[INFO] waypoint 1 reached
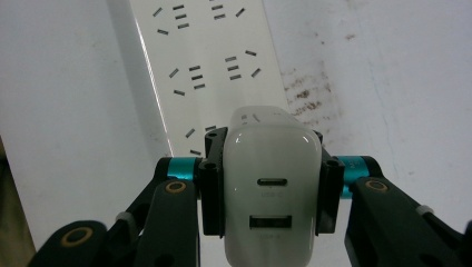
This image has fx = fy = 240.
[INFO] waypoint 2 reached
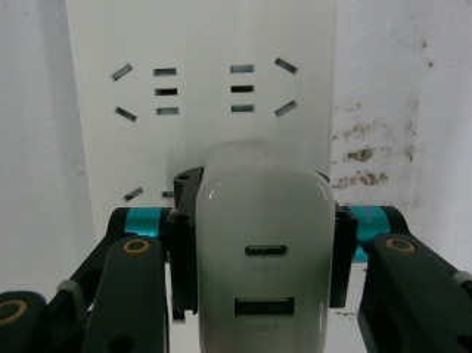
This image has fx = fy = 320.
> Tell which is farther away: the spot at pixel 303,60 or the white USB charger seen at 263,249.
the spot at pixel 303,60
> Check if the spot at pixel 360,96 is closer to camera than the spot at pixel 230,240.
no
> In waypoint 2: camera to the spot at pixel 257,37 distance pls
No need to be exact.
4 inches
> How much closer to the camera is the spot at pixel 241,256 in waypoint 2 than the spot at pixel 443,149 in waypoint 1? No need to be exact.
5 inches
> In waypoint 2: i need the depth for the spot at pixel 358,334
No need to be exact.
6 inches
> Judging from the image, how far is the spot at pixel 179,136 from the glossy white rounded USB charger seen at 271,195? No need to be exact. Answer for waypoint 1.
4 inches
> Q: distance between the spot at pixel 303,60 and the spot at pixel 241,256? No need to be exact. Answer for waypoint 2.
3 inches
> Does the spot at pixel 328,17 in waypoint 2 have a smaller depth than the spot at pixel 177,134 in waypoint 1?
yes
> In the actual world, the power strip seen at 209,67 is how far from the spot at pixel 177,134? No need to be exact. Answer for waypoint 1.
2 inches
